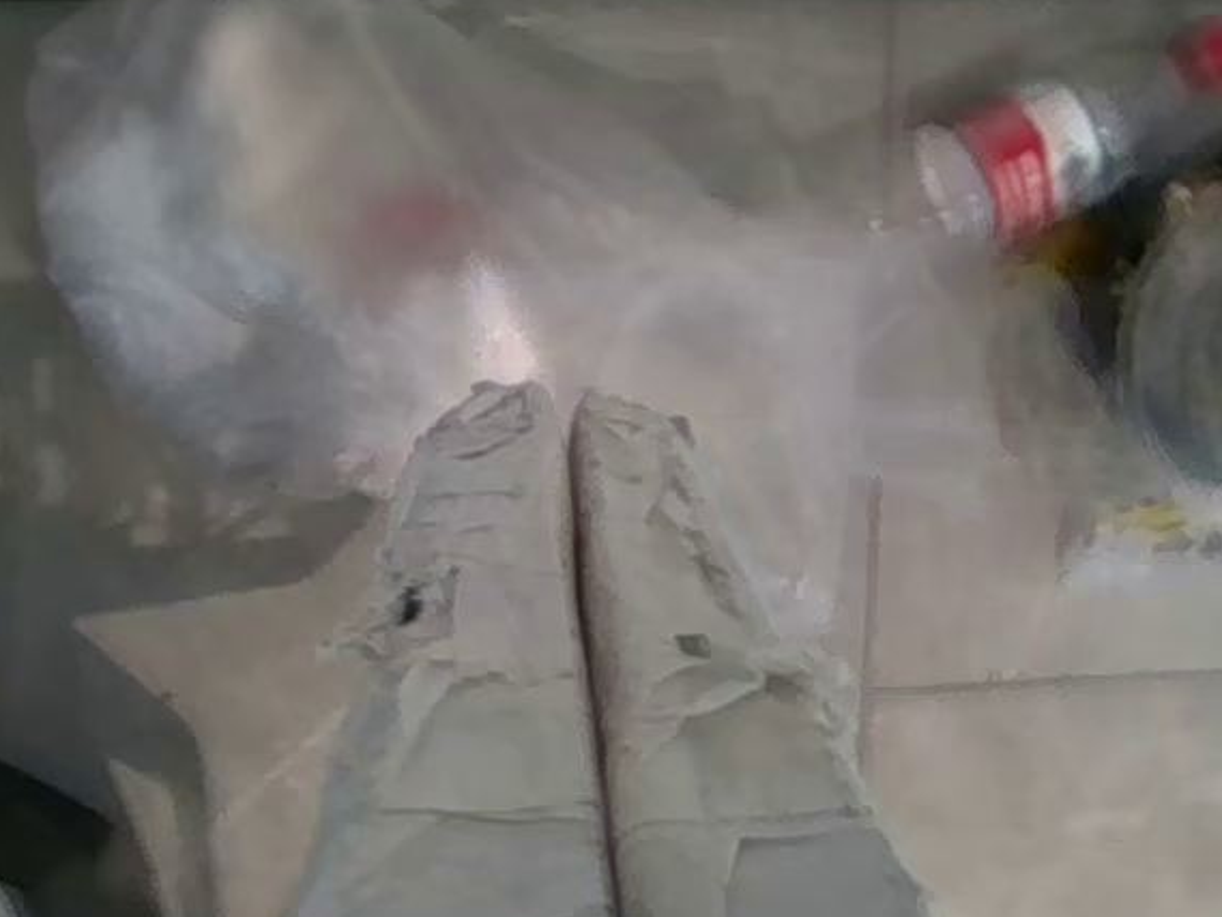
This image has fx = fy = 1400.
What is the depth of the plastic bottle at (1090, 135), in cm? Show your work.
Real size ~ 6.2 cm
Opposite edges: (1062, 70), (1113, 186)
Apparent size = sqrt((1113 - 1062)**2 + (186 - 70)**2) = 127 px
Distance = focal length * real size / apparent size = 1400 * 6.2 / 127 = 68.3 cm
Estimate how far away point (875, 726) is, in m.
0.752
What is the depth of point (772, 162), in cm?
68.1
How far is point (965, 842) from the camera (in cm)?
76.8
